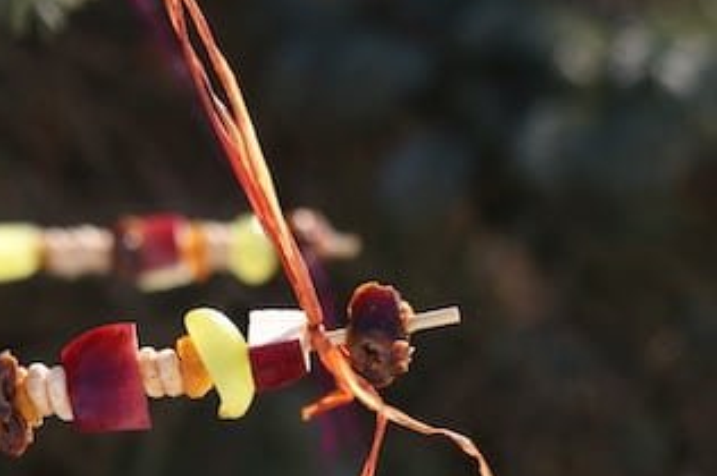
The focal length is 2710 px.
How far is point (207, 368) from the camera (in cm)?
64.2
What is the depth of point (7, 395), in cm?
64.3
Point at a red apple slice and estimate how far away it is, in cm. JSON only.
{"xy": [105, 379], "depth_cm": 64.1}
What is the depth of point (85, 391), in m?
0.64
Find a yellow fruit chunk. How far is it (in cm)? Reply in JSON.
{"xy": [223, 359], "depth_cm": 63.9}
